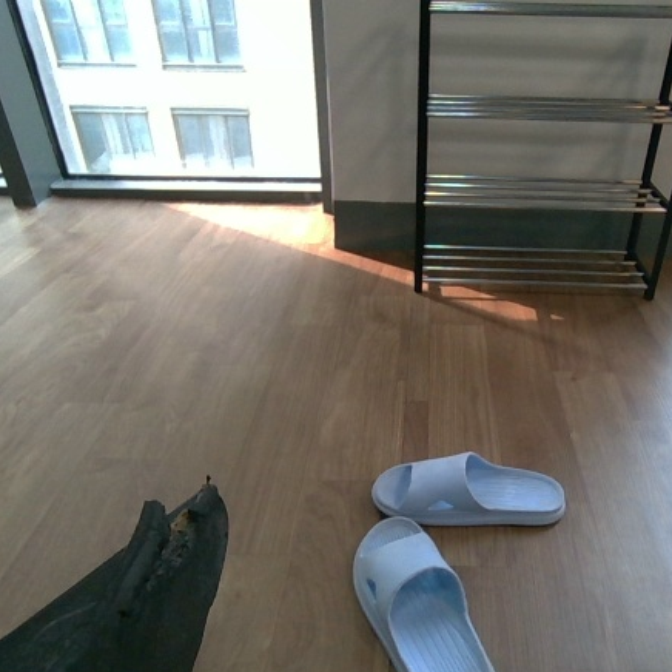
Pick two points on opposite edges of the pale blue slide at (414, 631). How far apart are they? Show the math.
Physical size ≈ 9.4 cm
Endpoints: (385, 648), (466, 603)
Size in pixels = √((466 − 385)² + (648 − 603)²) = 93 px
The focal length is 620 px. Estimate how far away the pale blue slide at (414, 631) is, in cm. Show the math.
Distance = focal length × physical size / size in pixels = 620 × 9.4 / 93 = 62.7 cm
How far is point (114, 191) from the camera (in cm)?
182.4
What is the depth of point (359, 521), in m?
0.760
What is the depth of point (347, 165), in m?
1.405
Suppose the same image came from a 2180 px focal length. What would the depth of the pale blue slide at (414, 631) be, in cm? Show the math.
Distance = focal length × physical size / size in pixels = 2180 × 9.4 / 93 = 220.3 cm
